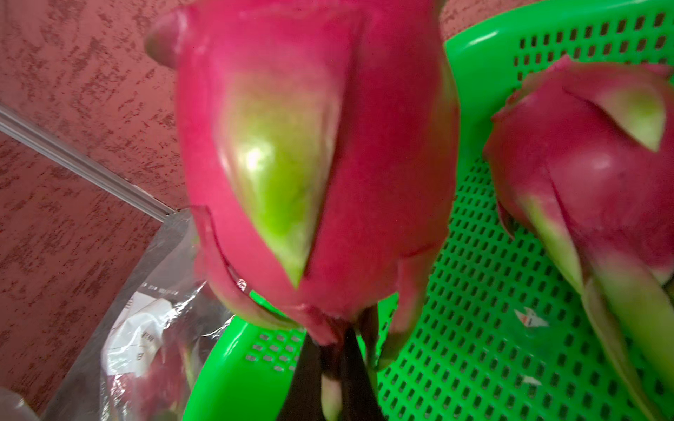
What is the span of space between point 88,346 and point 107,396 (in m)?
0.398

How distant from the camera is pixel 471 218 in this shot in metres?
0.208

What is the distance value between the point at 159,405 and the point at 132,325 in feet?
0.232

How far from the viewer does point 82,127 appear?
46.7 cm

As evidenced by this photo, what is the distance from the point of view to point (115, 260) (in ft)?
1.965

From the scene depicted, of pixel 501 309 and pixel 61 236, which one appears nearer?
pixel 501 309

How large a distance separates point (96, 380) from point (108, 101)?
437mm

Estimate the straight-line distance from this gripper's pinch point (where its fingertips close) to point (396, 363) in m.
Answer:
0.115

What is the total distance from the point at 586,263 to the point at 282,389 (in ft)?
0.658

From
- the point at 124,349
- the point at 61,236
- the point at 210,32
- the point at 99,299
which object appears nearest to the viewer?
the point at 210,32

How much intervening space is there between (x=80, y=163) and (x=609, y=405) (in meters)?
0.867

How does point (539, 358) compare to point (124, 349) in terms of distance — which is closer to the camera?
point (539, 358)

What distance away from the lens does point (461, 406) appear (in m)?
0.149

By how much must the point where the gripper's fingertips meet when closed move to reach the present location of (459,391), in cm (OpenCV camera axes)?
(8.2, 6.2, 5.8)

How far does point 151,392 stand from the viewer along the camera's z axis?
0.208m

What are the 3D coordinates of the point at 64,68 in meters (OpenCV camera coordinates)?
(-0.406, -0.193, 0.355)

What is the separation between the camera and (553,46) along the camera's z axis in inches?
6.87

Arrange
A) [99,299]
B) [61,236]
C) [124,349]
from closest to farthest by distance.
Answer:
[124,349] → [61,236] → [99,299]

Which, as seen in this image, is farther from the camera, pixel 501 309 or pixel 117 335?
pixel 117 335

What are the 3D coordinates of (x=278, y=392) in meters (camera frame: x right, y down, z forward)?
(-0.040, 0.129, 0.175)

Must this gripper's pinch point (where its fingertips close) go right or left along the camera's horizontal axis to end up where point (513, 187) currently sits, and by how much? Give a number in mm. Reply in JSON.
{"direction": "right", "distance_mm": 99}

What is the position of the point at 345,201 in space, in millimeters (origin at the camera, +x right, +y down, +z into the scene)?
(3, -1, 58)

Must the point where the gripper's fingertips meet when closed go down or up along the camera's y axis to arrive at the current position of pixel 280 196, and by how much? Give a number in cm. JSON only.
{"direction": "up", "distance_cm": 5.3}

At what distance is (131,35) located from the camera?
0.288 meters

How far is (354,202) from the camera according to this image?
0.193 ft

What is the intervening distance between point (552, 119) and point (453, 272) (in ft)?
0.380

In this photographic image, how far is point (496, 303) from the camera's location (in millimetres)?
169
